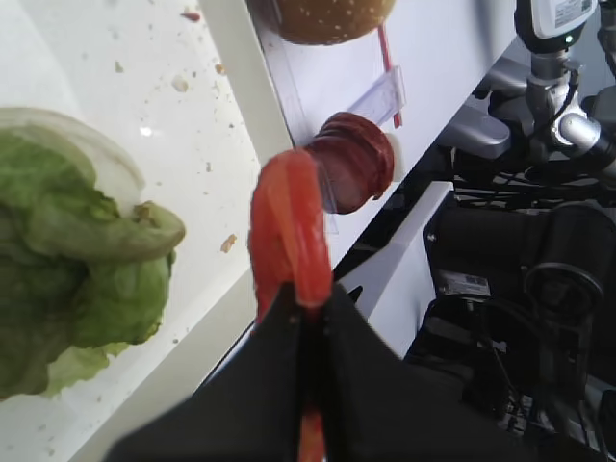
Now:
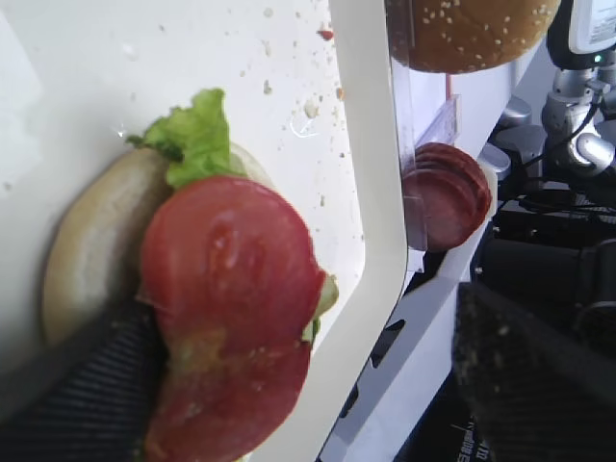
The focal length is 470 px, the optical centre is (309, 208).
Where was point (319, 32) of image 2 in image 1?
[183, 14]
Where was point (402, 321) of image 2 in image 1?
[360, 287]
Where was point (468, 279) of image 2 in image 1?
[421, 245]
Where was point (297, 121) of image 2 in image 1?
[164, 95]
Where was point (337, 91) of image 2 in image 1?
[216, 67]
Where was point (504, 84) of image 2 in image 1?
[474, 55]
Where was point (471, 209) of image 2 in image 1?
[362, 171]
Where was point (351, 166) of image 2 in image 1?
[247, 136]
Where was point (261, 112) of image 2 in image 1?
[114, 87]
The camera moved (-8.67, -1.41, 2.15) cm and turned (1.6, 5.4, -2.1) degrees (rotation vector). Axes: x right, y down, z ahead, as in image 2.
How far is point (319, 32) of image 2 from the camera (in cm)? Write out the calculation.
In image 1: (183, 14)
Lens distortion: small
Corrected for the turn = (183, 14) rotated by (-1.6, -5.4, 2.1) degrees = (143, 18)
Shift in x = 143 - 319 = -176 px
Pixels from centre = 143 - 309 = -166 px
Depth = (focal length * move right - pixels from centre * move ahead) / shift = (470 * (-8.67) - (-166) * 2.15) / (-176) = (-4074.9 - (-356.9)) / (-176) = -3718 / (-176) = 21.1 cm
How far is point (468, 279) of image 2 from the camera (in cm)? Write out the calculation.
In image 1: (421, 245)
Lens distortion: small
Corrected for the turn = (421, 245) rotated by (-1.6, -5.4, 2.1) degrees = (374, 261)
Shift in x = 374 - 468 = -94 px
Pixels from centre = 374 - 309 = 65 px
Depth = (focal length * move right - pixels from centre * move ahead) / shift = (470 * (-8.67) - 65 * 2.15) / (-94) = (-4074.9 - 139.75) / (-94) = -4214.65 / (-94) = 44.8 cm
